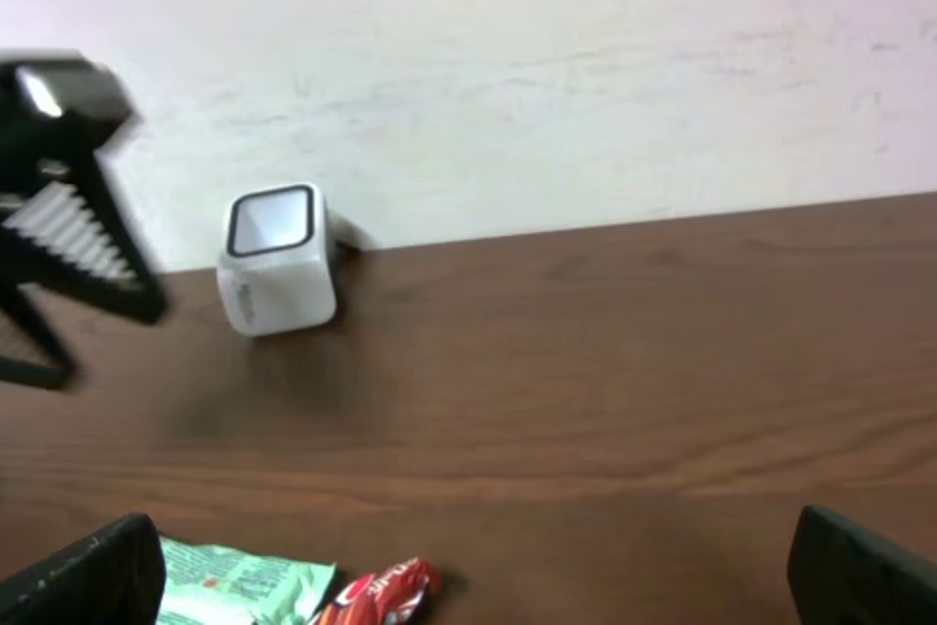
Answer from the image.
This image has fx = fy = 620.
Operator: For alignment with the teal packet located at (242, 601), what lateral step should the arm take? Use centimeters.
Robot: left: 9.6 cm
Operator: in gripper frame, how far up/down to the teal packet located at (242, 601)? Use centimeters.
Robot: down: 13.5 cm
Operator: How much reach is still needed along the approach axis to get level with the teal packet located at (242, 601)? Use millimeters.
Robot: 118 mm
